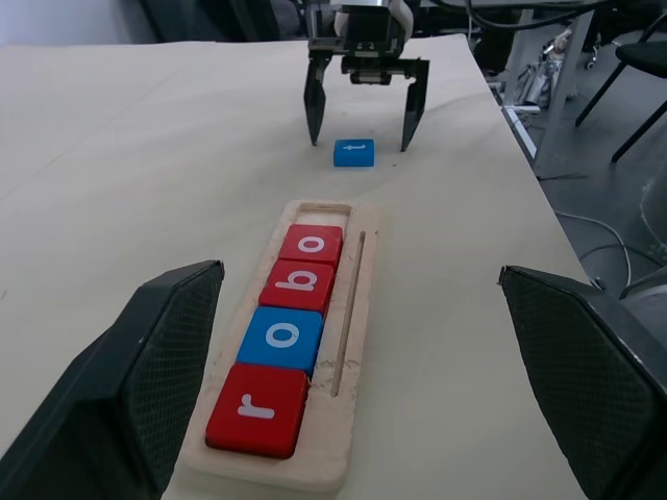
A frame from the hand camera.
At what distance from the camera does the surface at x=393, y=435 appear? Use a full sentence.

Measured from the camera, the surface at x=393, y=435 is 6.1 inches away.

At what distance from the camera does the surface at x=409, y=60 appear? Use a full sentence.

Measured from the camera, the surface at x=409, y=60 is 12.3 inches away.

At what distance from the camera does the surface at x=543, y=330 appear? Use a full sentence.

Measured from the camera, the surface at x=543, y=330 is 3.3 inches away.

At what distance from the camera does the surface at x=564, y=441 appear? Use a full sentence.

Measured from the camera, the surface at x=564, y=441 is 3.0 inches away.

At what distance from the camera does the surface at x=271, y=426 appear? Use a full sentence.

Measured from the camera, the surface at x=271, y=426 is 5.3 inches away.

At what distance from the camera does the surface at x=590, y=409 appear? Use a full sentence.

Measured from the camera, the surface at x=590, y=409 is 2.7 inches away.

